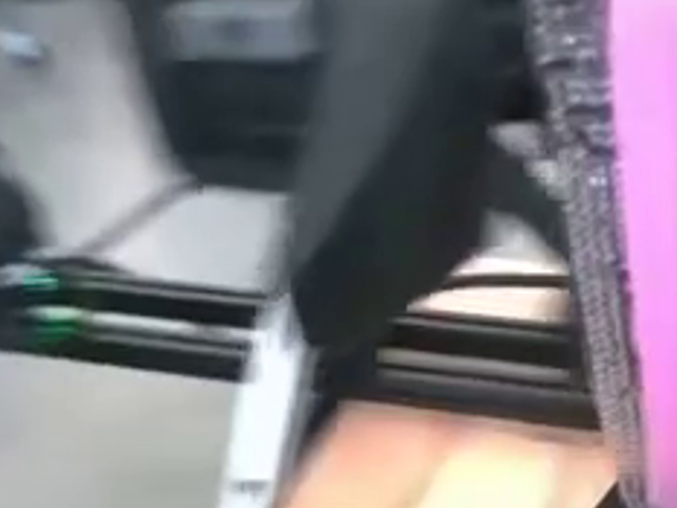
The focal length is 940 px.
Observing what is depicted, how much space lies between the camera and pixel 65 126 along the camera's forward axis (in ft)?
10.95

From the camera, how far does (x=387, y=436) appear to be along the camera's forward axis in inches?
20.94

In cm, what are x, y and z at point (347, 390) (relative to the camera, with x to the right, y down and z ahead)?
(0.7, 8.2, 57.3)

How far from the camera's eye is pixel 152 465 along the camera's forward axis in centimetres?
187.3

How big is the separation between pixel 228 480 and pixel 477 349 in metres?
0.16

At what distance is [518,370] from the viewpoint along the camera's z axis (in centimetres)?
54.2

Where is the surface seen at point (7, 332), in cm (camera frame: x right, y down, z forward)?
(-20.3, 5.2, 66.1)

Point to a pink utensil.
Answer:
(643, 178)

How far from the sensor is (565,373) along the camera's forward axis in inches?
20.94

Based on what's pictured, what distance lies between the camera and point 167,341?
2.075ft

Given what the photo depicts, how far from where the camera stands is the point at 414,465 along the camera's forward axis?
50.7cm

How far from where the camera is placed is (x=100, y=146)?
10.269 feet
